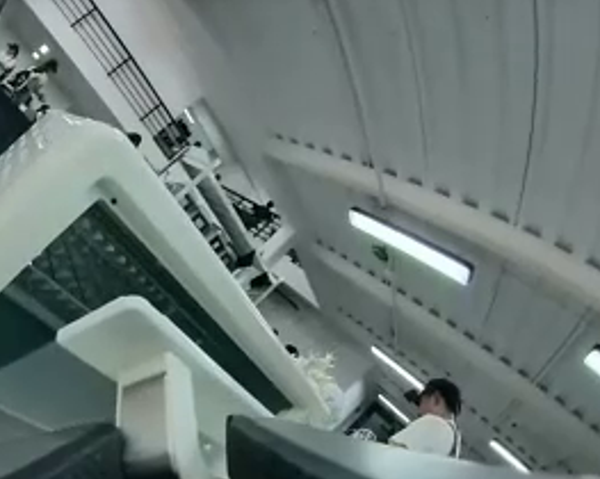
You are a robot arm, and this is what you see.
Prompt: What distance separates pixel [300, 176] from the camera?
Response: Approximately 407.4 centimetres.

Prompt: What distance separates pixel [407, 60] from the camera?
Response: Approximately 214.8 centimetres.

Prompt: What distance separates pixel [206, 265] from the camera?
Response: Approximately 20.3 centimetres.

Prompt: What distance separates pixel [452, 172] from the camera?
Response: Approximately 259.5 centimetres.

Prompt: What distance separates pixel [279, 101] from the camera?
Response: Approximately 336.0 centimetres.

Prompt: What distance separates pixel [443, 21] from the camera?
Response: Approximately 179.3 centimetres.

